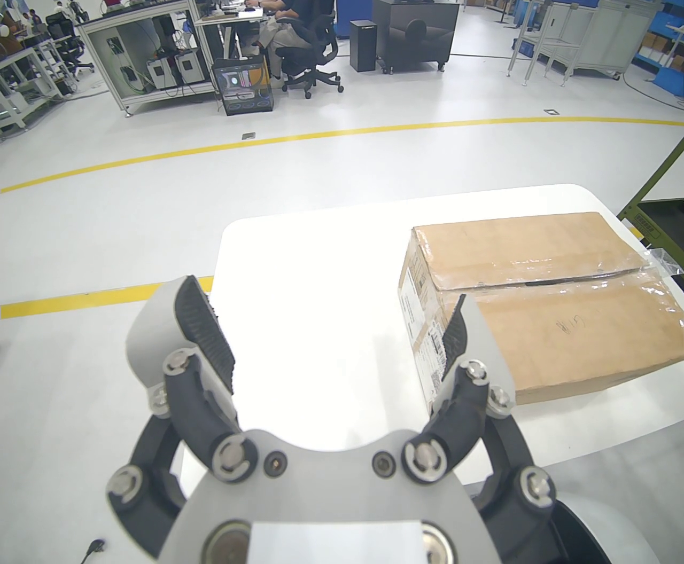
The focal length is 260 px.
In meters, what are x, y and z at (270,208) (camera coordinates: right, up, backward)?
(-0.388, 0.489, -1.619)

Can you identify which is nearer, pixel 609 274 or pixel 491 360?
pixel 491 360

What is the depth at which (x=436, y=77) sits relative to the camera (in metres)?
2.88

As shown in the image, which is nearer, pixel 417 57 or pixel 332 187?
pixel 332 187

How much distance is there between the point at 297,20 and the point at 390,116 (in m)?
1.21

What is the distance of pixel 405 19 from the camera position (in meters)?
2.58

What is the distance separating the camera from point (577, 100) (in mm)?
2560

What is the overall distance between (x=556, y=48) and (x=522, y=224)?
4.64 m

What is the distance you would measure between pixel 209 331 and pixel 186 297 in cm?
1.7

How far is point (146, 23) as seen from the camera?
2.26 metres

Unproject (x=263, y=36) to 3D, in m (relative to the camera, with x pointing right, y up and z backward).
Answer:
(-0.657, 2.409, -2.315)

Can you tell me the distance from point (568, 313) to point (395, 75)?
145.11 inches

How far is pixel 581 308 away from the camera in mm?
288

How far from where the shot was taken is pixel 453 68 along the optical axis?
10.028 feet

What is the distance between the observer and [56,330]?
1155 millimetres

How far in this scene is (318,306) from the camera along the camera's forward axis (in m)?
0.49

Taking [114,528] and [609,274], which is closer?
[609,274]

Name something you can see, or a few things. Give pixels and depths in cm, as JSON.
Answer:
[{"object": "taped box", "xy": [539, 299], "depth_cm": 30.0}]
